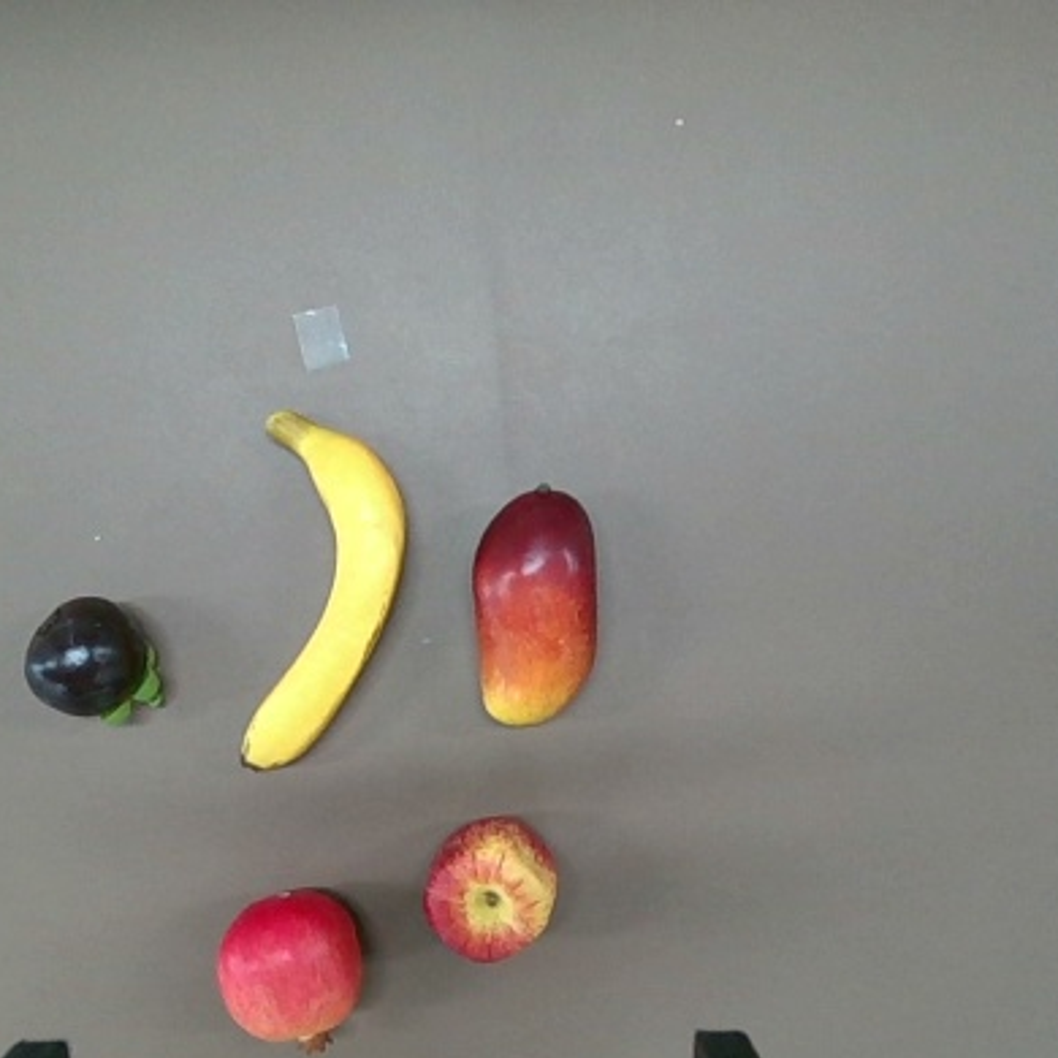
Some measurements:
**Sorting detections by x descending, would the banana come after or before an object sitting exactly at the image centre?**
After

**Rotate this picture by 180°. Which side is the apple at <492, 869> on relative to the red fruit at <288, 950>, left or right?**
Left

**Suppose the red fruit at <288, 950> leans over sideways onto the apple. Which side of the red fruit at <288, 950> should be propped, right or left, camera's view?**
Right

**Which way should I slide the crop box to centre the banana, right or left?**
Left

